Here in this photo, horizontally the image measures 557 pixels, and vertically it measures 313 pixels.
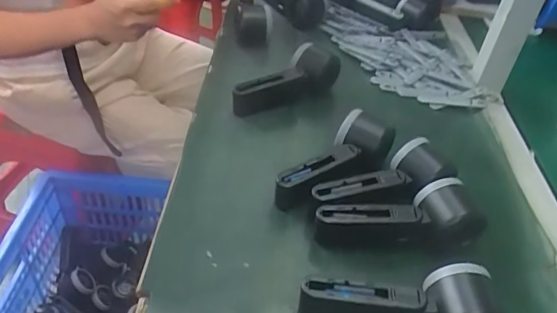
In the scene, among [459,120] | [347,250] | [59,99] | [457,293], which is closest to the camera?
[457,293]

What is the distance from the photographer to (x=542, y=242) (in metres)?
0.48

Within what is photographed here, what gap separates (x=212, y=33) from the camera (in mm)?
2192

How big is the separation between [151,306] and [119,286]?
596mm

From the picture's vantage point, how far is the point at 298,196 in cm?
49.3

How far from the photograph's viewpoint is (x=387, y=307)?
0.38 m

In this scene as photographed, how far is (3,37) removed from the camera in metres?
0.70

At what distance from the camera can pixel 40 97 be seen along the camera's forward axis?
86.5 centimetres

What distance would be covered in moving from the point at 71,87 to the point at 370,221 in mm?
616

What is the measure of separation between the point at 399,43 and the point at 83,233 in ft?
2.58

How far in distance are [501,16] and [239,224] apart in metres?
0.49

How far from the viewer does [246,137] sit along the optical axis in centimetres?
57.1

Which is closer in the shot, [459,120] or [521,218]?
[521,218]

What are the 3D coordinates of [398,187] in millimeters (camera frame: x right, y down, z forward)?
(124, 32, 483)

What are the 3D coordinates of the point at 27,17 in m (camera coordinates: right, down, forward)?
(-0.369, -0.204, 0.686)

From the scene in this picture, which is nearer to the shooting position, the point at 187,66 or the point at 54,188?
the point at 54,188

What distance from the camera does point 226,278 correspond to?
430mm

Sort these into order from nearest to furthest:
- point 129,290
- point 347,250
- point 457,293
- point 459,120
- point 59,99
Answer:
point 457,293
point 347,250
point 459,120
point 59,99
point 129,290

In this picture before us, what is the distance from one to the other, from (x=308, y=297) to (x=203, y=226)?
136 millimetres

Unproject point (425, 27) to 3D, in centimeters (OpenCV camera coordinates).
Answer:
(27.6, -24.3, 88.0)

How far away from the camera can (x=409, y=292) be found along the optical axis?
38.9 centimetres

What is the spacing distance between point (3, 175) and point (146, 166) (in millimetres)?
379

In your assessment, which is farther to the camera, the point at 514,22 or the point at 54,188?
the point at 54,188
